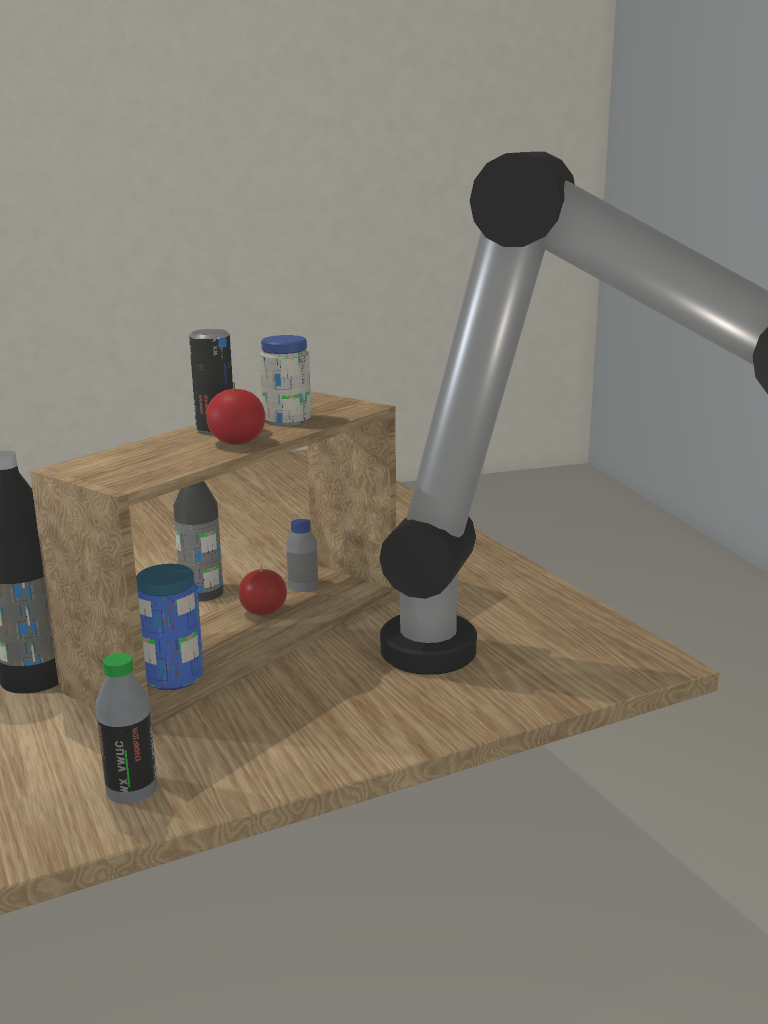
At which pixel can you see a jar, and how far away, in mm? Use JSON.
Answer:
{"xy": [285, 379], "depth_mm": 1389}

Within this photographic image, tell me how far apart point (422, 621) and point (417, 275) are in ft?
11.52

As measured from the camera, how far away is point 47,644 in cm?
132.5

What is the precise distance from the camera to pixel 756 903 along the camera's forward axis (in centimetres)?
222.4

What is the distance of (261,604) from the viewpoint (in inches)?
58.18

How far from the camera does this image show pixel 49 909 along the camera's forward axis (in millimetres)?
2229

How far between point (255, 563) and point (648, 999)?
45.17 inches

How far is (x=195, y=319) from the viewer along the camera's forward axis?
4.45m

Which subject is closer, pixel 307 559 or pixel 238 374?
pixel 307 559

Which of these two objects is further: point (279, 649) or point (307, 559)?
point (307, 559)

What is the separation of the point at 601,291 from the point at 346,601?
146.71 inches

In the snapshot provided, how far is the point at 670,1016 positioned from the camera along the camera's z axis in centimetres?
194.1

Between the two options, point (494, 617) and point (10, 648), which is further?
point (494, 617)

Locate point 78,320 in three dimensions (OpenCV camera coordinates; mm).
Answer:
(-1283, -804, 4313)

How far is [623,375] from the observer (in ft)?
15.72

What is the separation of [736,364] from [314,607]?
2.90 metres

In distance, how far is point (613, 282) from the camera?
3.833ft

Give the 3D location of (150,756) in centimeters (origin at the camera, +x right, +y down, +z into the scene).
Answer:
(-25.2, 26.4, 111.0)
